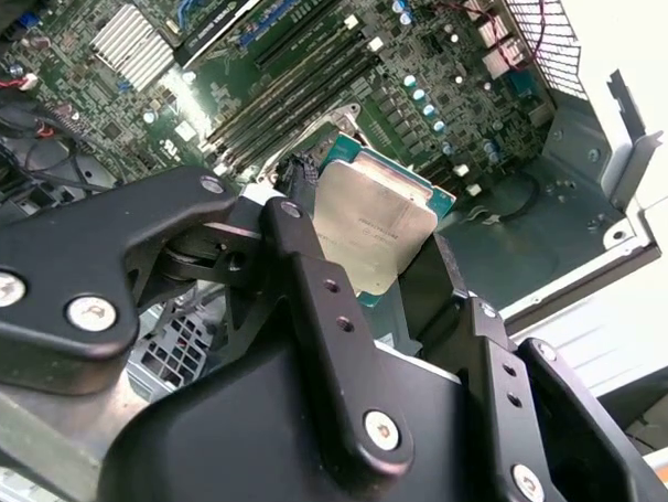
> closer to camera: the cpu near (x=373, y=220) or the spot at (x=516, y=387)?
the spot at (x=516, y=387)
> What's the depth to the spot at (x=278, y=417)? Round it. Don't use digits.
seven centimetres
> How far away from the viewer does the spot at (x=455, y=193) sit? Round it. Don't use digits.
thirty-six centimetres
> The spot at (x=308, y=125) vs the spot at (x=288, y=410): is the first one nearer the camera?
nope
> Seen from the camera, which is farther off, the spot at (x=319, y=320) or the spot at (x=162, y=27)?
the spot at (x=162, y=27)
